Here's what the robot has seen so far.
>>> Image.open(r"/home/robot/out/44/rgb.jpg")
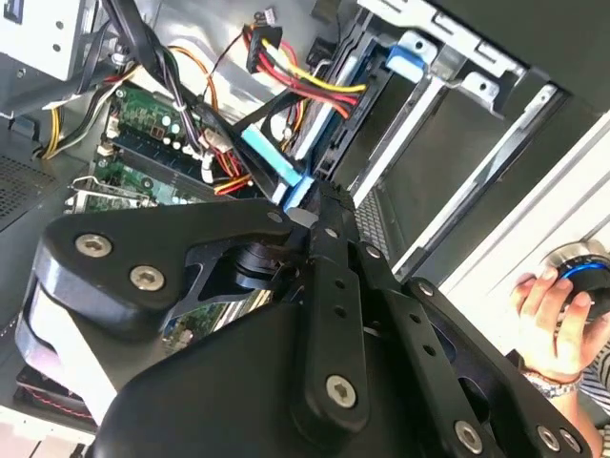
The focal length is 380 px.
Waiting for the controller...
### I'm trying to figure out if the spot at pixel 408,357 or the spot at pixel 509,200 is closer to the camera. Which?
the spot at pixel 408,357

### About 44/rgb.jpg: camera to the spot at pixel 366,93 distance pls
17.7 centimetres

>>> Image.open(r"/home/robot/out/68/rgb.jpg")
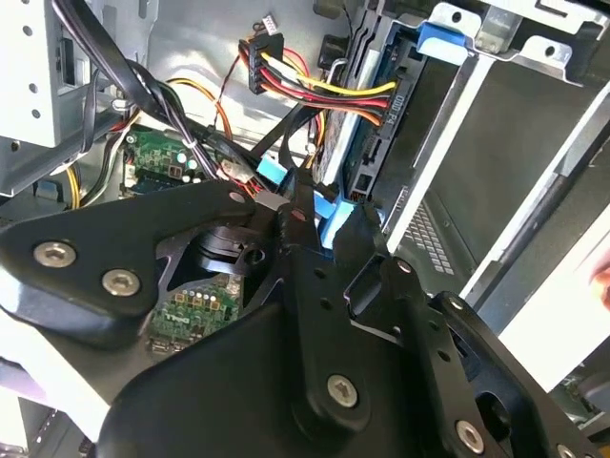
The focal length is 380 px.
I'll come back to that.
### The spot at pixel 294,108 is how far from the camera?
25.3 centimetres

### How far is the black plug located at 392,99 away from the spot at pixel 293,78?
4.4 centimetres

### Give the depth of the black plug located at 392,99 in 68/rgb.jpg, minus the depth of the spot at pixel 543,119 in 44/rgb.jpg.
-2.6 centimetres

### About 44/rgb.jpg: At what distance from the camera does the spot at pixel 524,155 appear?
17.0 centimetres

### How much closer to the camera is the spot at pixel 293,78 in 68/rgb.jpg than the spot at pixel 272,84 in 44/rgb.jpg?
16.7 centimetres

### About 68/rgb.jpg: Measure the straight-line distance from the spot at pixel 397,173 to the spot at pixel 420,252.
7.9 centimetres

